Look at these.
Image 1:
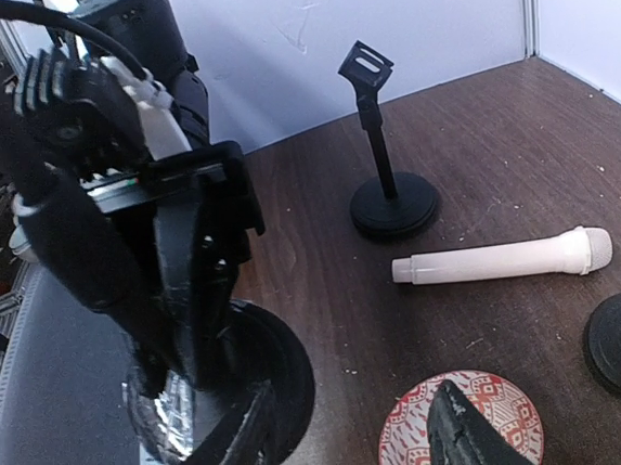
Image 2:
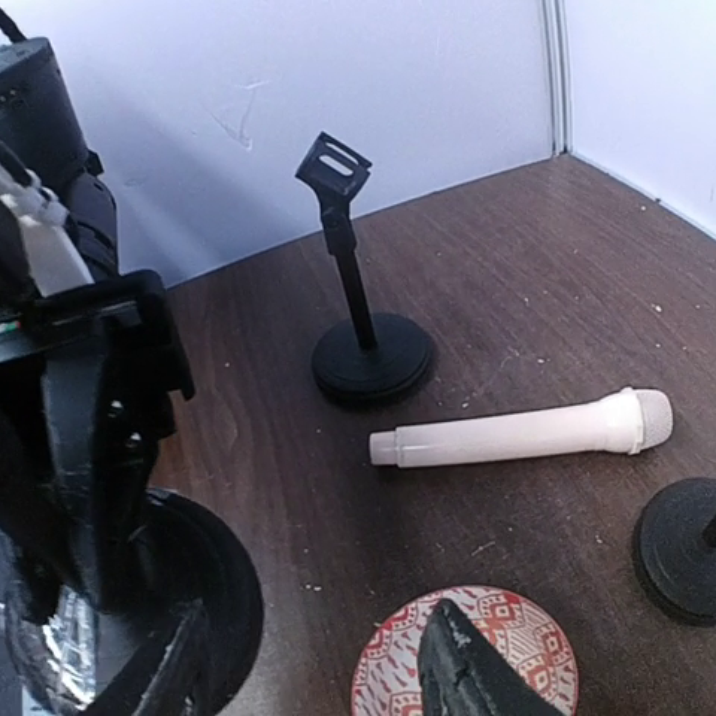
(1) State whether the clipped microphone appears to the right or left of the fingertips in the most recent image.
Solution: right
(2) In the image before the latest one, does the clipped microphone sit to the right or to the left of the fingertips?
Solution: right
